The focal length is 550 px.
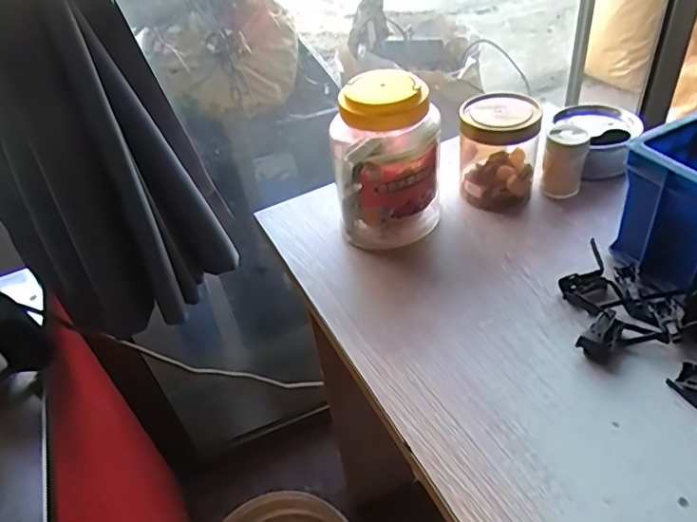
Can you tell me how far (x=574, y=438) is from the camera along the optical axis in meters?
0.420

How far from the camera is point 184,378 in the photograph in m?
1.239

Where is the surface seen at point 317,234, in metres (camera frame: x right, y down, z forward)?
(-0.036, -0.030, 0.639)

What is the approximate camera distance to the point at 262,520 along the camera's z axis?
3.158 feet

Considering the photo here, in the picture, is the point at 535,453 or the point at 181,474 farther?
the point at 181,474

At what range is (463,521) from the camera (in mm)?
386

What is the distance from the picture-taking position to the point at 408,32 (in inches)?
50.81

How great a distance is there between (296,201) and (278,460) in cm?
81.0

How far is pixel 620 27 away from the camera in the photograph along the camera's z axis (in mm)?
2187

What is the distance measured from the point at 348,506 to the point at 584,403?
0.873 meters

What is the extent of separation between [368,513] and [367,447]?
5.41 inches

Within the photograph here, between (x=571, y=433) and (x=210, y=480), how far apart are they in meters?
1.023

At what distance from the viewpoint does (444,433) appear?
1.423ft

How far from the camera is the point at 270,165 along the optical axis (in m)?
1.240

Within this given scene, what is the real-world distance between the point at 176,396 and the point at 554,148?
3.269 feet

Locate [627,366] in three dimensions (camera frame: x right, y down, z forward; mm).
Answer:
(232, 88, 460)

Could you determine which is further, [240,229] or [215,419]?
[215,419]

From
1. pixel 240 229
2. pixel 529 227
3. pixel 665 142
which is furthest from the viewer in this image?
pixel 240 229

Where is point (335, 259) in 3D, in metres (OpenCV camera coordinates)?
(-0.014, -0.002, 0.601)

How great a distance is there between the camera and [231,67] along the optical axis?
103.4 cm

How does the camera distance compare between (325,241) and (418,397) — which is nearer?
(418,397)

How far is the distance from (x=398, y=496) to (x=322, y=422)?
27.5 cm

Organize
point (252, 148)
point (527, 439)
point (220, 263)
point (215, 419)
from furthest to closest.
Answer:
point (215, 419), point (252, 148), point (220, 263), point (527, 439)
